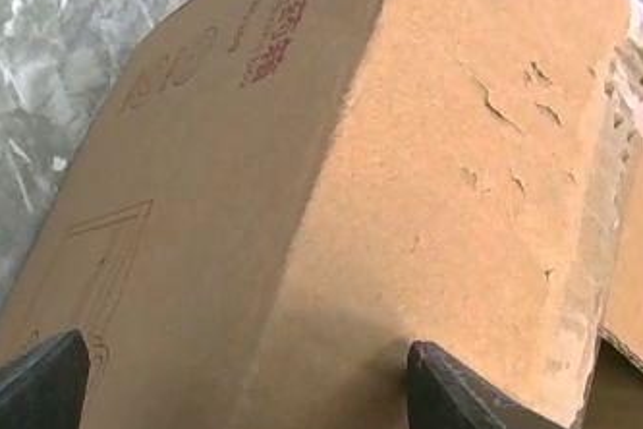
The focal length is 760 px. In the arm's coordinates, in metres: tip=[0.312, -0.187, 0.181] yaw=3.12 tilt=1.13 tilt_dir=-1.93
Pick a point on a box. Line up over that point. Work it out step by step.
Box: pixel (371, 149)
Spot straight below the gripper: (241, 355)
Offset right in the picture ≈ 0.016 m
Offset up in the picture ≈ 0.039 m
Picture right, in the arm's axes = (cos(yaw), sin(yaw)) = (cos(3.12), sin(3.12)) = (-1.000, 0.022)
Picture up, in the arm's axes = (-sin(yaw), cos(yaw)) = (-0.022, -1.000)
Move = offset right * picture right + offset up * picture up = 0.016 * (-1.000, 0.022) + 0.039 * (-0.022, -1.000) = (-0.017, -0.039) m
Target = tip + move = (0.312, -0.187) + (-0.017, -0.039) = (0.295, -0.226) m
Length of the move = sqrt((-0.017)^2 + (-0.039)^2) = 0.043 m
Lined up to begin with (within 0.02 m)? 0.043 >= 0.02, so no
